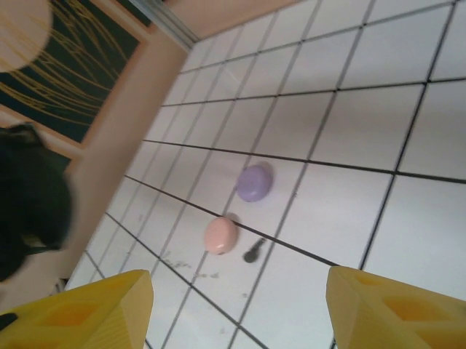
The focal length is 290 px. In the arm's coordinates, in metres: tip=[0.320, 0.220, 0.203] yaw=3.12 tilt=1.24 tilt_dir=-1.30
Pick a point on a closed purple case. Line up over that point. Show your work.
Closed purple case: at (255, 182)
Spot straight below the gripper: (410, 346)
Gap right in the picture ≈ -0.107 m
Gap up in the picture ≈ 0.188 m
Picture right, in the arm's axes = (cos(yaw), sin(yaw)) = (cos(3.12), sin(3.12)) = (-1.000, 0.022)
Picture up, in the arm's axes = (-sin(yaw), cos(yaw)) = (-0.022, -1.000)
Move = gap right × picture right + gap up × picture up = -0.107 × (-1.000, 0.022) + 0.188 × (-0.022, -1.000) = (0.103, -0.190) m
Target = tip + move = (0.320, 0.220) + (0.103, -0.190) = (0.423, 0.030) m
Distance to move = √(0.103² + (-0.190)²) = 0.216 m
Lined up before the move (within 0.02 m)? 0.216 ≥ 0.02, so no
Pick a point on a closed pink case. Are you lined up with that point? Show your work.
Closed pink case: at (220, 234)
Spot straight below the gripper: (410, 346)
Gap right in the picture ≈ -0.168 m
Gap up in the picture ≈ 0.137 m
Picture right, in the arm's axes = (cos(yaw), sin(yaw)) = (cos(3.12), sin(3.12)) = (-1.000, 0.022)
Picture up, in the arm's axes = (-sin(yaw), cos(yaw)) = (-0.022, -1.000)
Move = gap right × picture right + gap up × picture up = -0.168 × (-1.000, 0.022) + 0.137 × (-0.022, -1.000) = (0.165, -0.141) m
Target = tip + move = (0.320, 0.220) + (0.165, -0.141) = (0.485, 0.079) m
Distance to move = √(0.165² + (-0.141)²) = 0.217 m
Lined up (within 0.02 m)? 0.217 ≥ 0.02, so no
